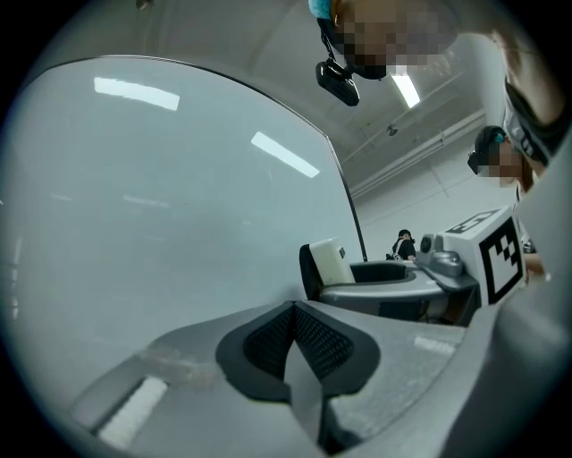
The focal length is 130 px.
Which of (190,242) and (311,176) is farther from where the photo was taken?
(311,176)

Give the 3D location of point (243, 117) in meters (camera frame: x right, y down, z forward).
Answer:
(-0.079, -0.206, 0.197)

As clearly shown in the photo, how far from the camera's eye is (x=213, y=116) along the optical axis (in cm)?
15.8

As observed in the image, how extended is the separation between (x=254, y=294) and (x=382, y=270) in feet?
0.473

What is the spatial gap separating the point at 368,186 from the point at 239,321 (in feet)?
8.584

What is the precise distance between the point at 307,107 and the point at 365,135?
0.956 meters

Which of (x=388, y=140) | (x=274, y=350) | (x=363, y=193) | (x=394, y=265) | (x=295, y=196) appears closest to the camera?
(x=274, y=350)

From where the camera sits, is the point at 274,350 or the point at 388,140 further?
the point at 388,140

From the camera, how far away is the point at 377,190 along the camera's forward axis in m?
2.058

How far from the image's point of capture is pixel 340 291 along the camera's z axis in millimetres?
94

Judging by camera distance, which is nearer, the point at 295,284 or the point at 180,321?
the point at 180,321

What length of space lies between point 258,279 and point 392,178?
9.015 ft

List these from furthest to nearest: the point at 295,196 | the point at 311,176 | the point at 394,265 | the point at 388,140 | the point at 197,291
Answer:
the point at 388,140
the point at 311,176
the point at 295,196
the point at 394,265
the point at 197,291

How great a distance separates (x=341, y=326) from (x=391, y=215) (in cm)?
254.6

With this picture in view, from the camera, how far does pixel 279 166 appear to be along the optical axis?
0.207 meters

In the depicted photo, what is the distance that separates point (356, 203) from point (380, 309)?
256.9cm

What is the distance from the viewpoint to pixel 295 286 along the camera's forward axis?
158 millimetres

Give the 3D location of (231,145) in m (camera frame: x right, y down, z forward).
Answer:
(-0.079, -0.121, 0.164)

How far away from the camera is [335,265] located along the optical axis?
114 mm

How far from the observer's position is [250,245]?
5.53 inches

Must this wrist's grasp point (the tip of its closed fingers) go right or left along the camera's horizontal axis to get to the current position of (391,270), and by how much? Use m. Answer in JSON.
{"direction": "right", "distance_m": 0.110}

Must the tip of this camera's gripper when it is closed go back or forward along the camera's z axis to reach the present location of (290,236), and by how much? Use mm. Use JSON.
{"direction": "forward", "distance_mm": 66}

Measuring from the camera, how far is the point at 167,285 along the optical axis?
84 mm

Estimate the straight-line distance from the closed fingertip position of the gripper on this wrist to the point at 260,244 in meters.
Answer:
0.065

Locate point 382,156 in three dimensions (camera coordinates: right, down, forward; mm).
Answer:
(1548, -1222, 1770)

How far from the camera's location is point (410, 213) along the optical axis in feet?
5.669

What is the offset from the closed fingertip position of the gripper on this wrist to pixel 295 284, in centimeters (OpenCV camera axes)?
(0.2, 1.2, 4.9)
